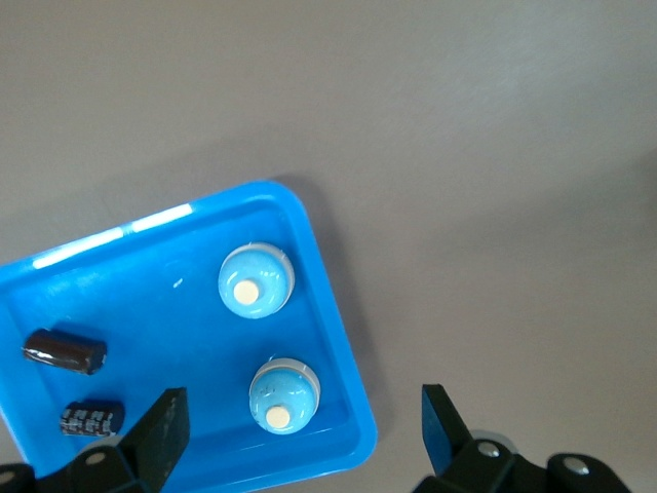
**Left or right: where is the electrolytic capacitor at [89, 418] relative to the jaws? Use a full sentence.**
With the gripper as reference, the electrolytic capacitor at [89, 418] sits to the left.

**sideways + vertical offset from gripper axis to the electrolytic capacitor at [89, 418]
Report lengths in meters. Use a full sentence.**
The in-plane displacement from the gripper axis to the electrolytic capacitor at [89, 418] amounts to 0.207 m left and 0.118 m down.

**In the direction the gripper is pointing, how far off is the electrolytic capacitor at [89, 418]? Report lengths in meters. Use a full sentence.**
For the fingertips to be even with the electrolytic capacitor at [89, 418], the arm must advance 0.185 m.

